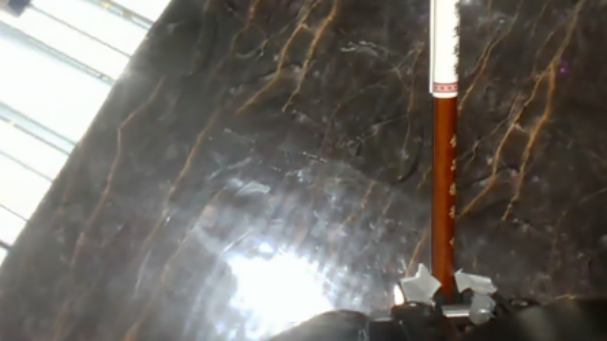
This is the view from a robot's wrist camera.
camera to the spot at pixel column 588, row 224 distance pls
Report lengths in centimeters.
35.1 centimeters
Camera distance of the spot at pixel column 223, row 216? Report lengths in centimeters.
37.0 centimeters
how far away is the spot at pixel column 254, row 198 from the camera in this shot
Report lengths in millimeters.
371 millimeters
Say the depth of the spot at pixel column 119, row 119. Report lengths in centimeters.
38.9 centimeters
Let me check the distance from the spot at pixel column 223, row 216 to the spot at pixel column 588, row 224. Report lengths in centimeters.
21.3 centimeters
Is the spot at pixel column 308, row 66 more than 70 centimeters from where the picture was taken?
no
